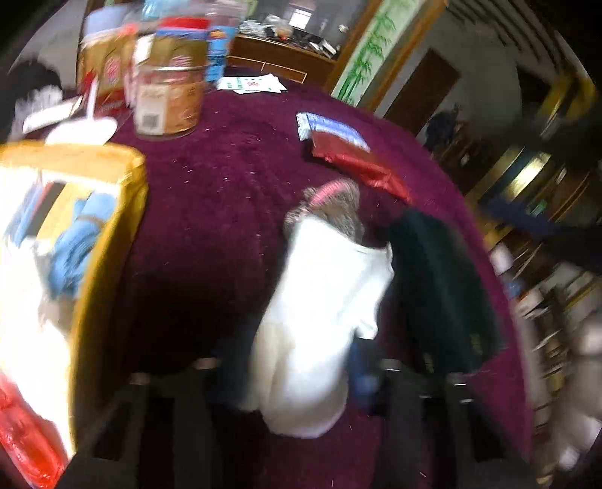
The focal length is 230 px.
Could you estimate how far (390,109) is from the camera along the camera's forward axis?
352.7 cm

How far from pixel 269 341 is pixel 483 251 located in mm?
457

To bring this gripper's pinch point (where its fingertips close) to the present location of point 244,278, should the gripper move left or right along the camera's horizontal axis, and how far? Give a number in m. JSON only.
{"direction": "left", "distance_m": 0.034}

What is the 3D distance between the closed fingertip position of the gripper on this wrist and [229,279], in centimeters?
5.0

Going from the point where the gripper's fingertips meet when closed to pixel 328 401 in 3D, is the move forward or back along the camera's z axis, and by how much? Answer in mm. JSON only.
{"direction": "back", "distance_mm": 41}

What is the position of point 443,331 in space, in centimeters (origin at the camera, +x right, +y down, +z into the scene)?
(10.5, 5.2, 13.6)

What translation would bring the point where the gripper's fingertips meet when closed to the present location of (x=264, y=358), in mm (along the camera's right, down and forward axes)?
(-14, 8, -38)

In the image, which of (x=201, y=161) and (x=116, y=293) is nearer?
(x=116, y=293)

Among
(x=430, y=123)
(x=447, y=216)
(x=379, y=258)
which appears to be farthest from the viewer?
(x=430, y=123)

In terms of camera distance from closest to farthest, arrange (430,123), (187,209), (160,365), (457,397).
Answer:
(457,397), (160,365), (187,209), (430,123)

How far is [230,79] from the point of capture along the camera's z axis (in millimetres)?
335

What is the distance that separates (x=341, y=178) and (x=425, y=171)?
1.024ft

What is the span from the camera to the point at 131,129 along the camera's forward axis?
184mm

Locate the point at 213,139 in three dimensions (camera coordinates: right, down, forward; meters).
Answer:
(-0.092, -0.132, 0.218)

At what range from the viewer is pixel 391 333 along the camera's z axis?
6.51 inches

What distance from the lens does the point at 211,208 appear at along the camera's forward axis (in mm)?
167

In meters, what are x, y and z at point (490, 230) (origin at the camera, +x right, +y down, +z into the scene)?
(1.804, -0.278, 1.595)

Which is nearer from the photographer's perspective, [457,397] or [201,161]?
[457,397]

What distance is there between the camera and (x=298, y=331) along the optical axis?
0.098m

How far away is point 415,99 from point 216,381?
5066mm

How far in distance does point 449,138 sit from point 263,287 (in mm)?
3401

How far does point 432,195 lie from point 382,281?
349 mm

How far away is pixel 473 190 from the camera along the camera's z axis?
5.531 ft

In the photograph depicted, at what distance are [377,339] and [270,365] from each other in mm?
99

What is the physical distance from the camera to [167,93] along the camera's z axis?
151mm

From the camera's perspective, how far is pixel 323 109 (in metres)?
0.402

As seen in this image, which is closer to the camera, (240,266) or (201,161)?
(240,266)
